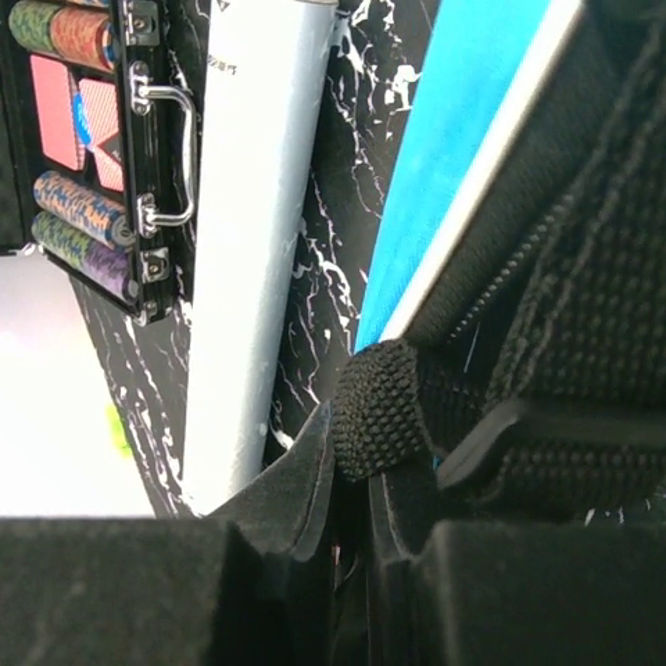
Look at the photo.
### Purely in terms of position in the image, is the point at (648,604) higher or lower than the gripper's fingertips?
lower

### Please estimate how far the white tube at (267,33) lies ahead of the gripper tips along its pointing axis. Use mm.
227 millimeters

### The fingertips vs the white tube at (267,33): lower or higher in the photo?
lower

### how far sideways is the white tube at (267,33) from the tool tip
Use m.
left: 0.046 meters

